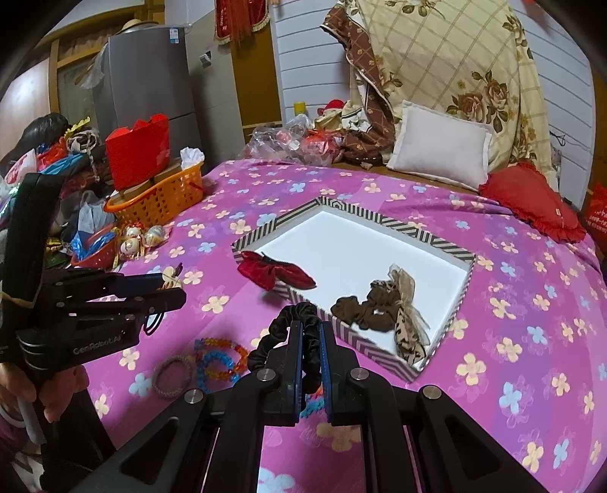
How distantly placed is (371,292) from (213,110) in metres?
1.82

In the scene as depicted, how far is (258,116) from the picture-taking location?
1.22m

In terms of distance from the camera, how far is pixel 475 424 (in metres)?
0.05

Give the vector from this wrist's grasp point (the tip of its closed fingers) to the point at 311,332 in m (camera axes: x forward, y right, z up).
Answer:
(-0.008, 0.002, 0.004)

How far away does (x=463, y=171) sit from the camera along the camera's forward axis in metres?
0.66

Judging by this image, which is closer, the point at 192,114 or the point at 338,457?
the point at 338,457

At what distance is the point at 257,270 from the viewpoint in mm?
270

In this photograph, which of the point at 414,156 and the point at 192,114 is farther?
the point at 192,114

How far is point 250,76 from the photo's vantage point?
1046 millimetres

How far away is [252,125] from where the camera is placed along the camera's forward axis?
1.29m

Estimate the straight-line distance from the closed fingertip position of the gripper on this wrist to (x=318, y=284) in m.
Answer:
0.20

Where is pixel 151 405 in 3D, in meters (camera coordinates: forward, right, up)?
(0.200, -0.185, -0.162)

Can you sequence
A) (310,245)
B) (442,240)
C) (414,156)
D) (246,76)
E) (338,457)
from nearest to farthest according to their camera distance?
1. (338,457)
2. (442,240)
3. (310,245)
4. (414,156)
5. (246,76)

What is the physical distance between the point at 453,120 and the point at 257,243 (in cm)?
96.2

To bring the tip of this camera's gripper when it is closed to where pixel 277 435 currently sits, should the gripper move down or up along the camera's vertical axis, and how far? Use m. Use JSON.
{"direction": "down", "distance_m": 0.122}

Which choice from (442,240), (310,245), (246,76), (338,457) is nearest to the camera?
(338,457)

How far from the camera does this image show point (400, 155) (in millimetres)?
792

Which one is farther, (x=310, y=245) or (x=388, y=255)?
(x=310, y=245)

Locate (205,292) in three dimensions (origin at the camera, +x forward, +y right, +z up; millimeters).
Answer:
(344, -158, -37)

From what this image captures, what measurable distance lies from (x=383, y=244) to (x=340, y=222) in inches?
4.16

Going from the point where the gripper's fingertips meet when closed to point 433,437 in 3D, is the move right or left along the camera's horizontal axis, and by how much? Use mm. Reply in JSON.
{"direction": "right", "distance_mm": 36}

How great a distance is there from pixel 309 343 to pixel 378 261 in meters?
0.27

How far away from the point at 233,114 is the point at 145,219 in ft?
4.07

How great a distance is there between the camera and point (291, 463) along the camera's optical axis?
0.16 meters

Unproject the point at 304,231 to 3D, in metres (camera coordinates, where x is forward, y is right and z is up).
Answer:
(0.445, -0.002, 0.074)

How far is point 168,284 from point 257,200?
1.504 feet

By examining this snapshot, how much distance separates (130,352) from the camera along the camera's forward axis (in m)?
0.26
